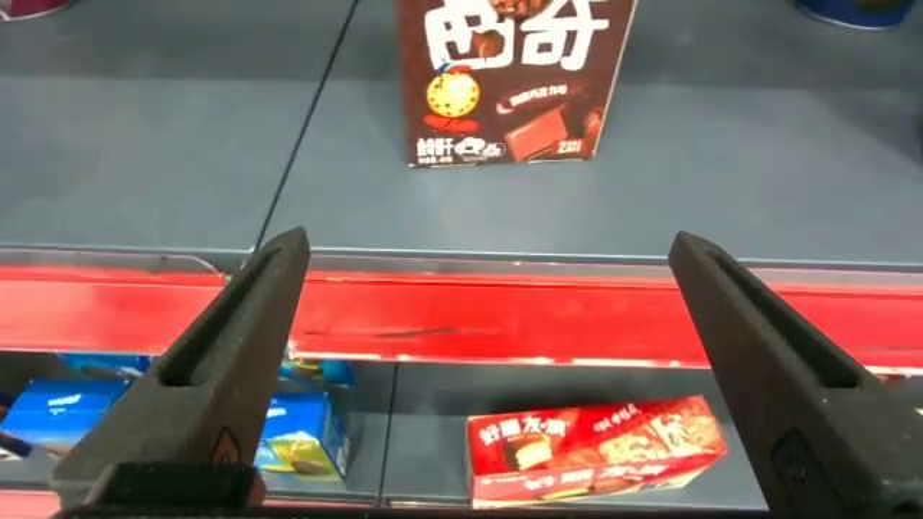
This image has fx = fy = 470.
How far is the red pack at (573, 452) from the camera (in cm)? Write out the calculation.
Physical size ≈ 25.0 cm
Endpoints: (470, 463), (724, 438)
Size in pixels = √((724 − 470)² + (463 − 438)²) = 255 px
Depth = focal length × physical size / size in pixels = 470 × 25.0 / 255 = 46.1 cm
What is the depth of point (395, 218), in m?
0.22
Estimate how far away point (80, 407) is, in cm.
42.7
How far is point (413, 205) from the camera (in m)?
0.22
